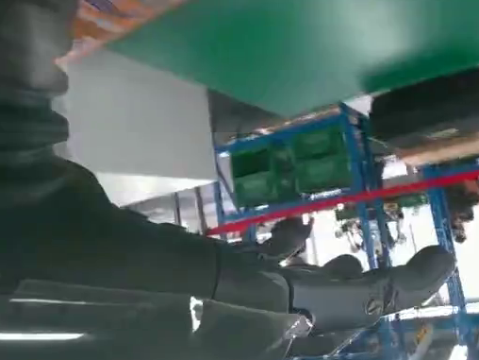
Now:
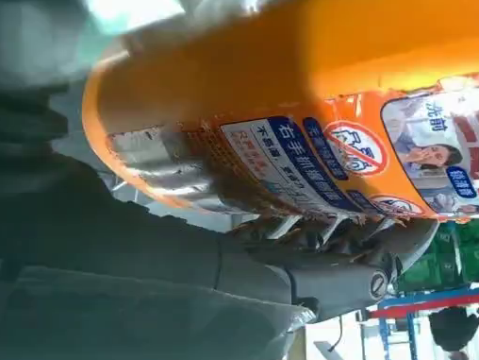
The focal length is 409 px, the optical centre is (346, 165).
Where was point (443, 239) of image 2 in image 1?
[282, 157]
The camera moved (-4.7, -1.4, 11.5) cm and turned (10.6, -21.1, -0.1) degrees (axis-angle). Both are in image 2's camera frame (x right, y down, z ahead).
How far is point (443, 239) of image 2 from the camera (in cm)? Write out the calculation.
In image 1: (282, 157)
Lens distortion: small
With the camera's turn undone = (282, 157) rotated by (-10.6, 21.1, 0.1) degrees = (435, 235)
Parallax in x = 435 - 443 = -8 px, too small to triangulate
Depth ≈ 297.0 cm
